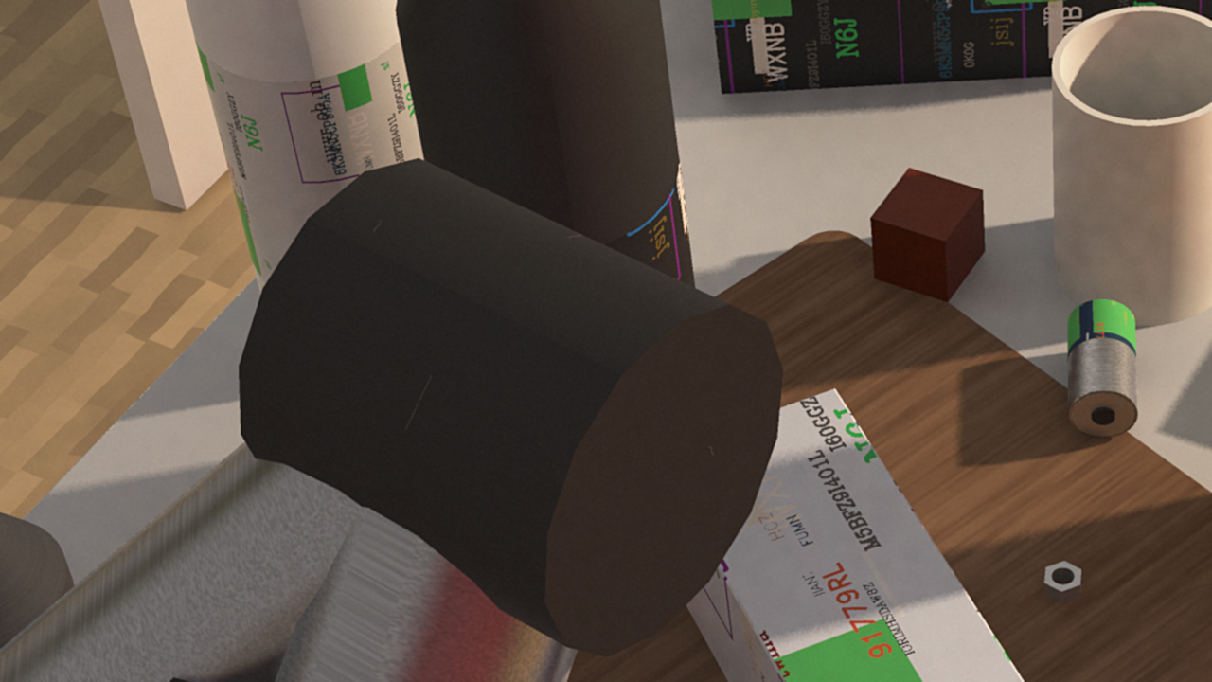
Query: How far does the camera sit from the block seen at 928,234? (Unit: m)
Result: 1.218 meters
Query: How far does the camera sit from the battery seen at 1102,368? (Unit: m)
Result: 1.165 meters
Query: How much deeper does point 137,202 sit in the image than point 882,562? (Unit: m)
Result: 1.296 meters
Query: Given 0.44 meters, is point 685,230 nearer the camera than that? Return a boolean.
Result: false
